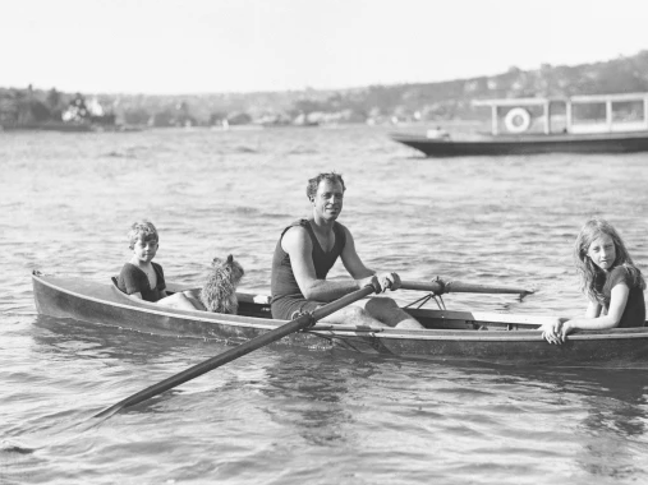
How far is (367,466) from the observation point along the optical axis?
22.9 ft

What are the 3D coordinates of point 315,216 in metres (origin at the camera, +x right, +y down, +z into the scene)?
(-0.08, -0.23, 9.28)

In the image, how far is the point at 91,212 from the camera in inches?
1172

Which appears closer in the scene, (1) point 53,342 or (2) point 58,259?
(1) point 53,342

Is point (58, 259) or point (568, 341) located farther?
point (58, 259)

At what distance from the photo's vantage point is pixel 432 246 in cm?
2016

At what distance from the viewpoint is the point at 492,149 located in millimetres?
53602

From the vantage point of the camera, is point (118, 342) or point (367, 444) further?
point (118, 342)

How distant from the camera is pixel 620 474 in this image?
22.1ft

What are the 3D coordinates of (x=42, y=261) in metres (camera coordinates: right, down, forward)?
(-4.90, 0.32, 18.75)

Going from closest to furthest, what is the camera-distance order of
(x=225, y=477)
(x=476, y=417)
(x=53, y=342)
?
(x=225, y=477), (x=476, y=417), (x=53, y=342)

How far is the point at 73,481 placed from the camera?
6760 mm

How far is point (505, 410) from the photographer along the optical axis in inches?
323

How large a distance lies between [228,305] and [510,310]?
13.3 feet

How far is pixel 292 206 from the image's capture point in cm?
3187

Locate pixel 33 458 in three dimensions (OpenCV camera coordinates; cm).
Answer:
(-194, 145, 722)

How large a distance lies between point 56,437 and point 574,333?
4080 mm

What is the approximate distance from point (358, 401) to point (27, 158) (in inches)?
2798

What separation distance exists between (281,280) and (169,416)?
191 centimetres

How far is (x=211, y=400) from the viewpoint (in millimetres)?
8757

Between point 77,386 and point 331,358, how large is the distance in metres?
2.28

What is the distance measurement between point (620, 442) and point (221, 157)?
2741 inches

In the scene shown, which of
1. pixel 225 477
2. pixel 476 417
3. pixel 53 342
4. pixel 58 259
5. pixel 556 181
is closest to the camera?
pixel 225 477
